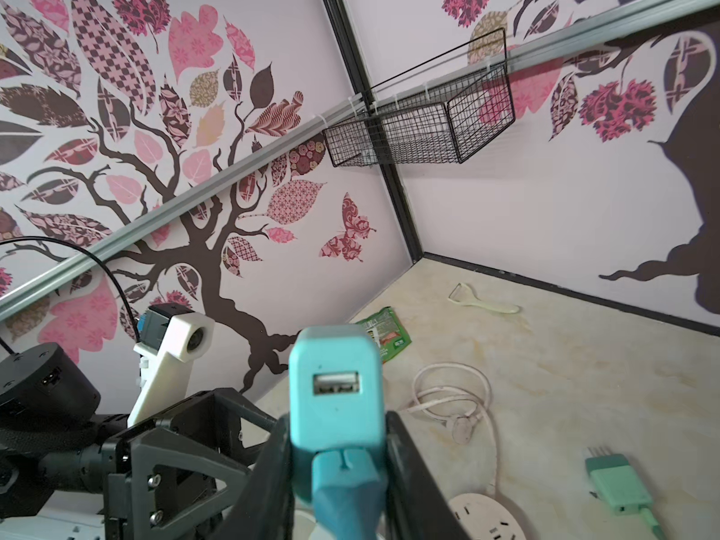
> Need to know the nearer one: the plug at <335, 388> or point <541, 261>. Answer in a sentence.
The nearer one is the plug at <335, 388>.
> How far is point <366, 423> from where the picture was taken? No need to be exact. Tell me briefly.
0.08 metres, roughly.
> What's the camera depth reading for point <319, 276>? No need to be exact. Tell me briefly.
Close to 0.81 metres.
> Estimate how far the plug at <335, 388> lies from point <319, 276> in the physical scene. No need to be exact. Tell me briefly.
Estimated: 0.74 metres.
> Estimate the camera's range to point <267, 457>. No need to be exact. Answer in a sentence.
I'd say 0.07 metres.
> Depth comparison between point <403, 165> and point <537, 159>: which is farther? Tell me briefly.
Looks like point <403, 165>.
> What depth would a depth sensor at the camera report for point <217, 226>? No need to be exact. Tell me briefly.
Somewhere near 0.64 metres.
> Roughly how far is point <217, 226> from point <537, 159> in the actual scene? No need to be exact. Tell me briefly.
Somewhere around 0.65 metres.
